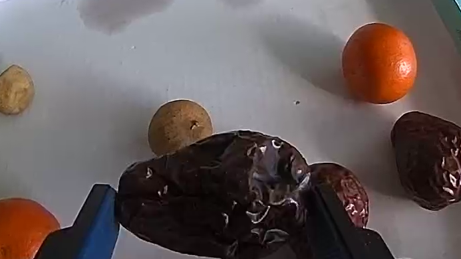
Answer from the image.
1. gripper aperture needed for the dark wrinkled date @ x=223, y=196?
34 millimetres.
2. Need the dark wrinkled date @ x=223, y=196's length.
50 millimetres.
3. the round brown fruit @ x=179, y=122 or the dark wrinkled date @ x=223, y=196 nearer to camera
The dark wrinkled date.
